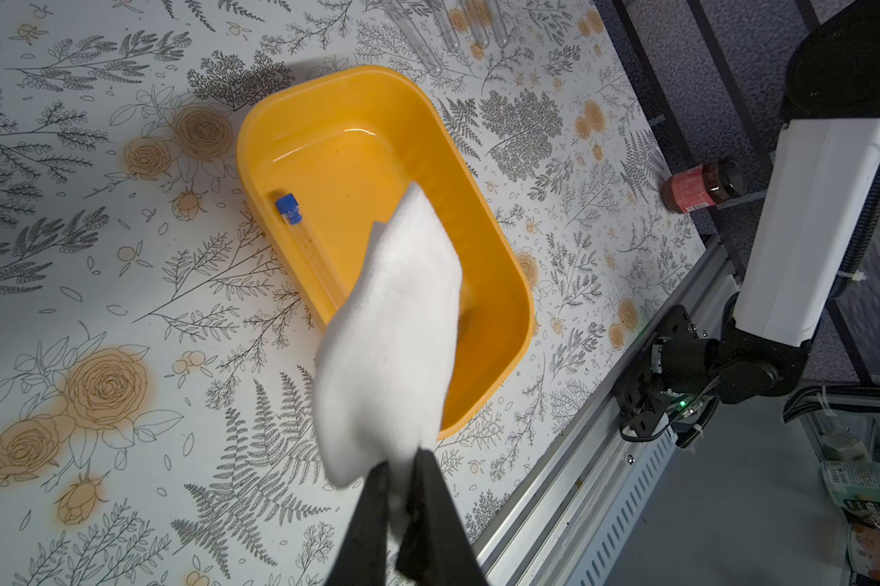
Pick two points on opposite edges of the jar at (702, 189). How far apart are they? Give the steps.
Actual size ≈ 5.5 cm
Edges: (696, 167), (707, 206)
Size in the image = √((707 − 696)² + (206 − 167)²) = 41 px
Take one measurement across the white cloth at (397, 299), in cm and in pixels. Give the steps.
Actual size ≈ 8.2 cm
Edges: (359, 476), (421, 190)
Size in the image = √((421 − 359)² + (476 − 190)²) = 293 px
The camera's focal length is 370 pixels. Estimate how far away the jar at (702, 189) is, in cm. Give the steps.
Depth = focal length × actual size / size in the image = 370 × 5.5 / 41 = 49.6 cm
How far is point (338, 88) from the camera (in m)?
0.268
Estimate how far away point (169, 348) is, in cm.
23.7
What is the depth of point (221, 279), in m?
0.259
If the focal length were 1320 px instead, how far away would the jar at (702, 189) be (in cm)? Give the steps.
Depth = focal length × actual size / size in the image = 1320 × 5.5 / 41 = 177.1 cm
